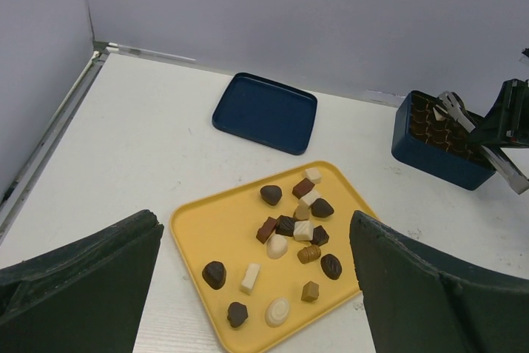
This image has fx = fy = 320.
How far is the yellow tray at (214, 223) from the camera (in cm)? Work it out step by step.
True size ≈ 22.1 cm
Opposite edges: (254, 182), (315, 319)
Size in the image = √((315 − 254)² + (319 − 182)²) = 150 px
Depth = focal length × true size / size in the image = 320 × 22.1 / 150 = 47.1 cm
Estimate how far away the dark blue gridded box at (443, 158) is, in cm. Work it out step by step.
True size ≈ 22.0 cm
Opposite edges: (398, 110), (472, 190)
Size in the image = √((472 − 398)² + (190 − 110)²) = 109 px
Depth = focal length × true size / size in the image = 320 × 22.0 / 109 = 64.6 cm
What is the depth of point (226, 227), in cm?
46.3
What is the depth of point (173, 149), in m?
0.536
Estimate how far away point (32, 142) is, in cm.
51.9
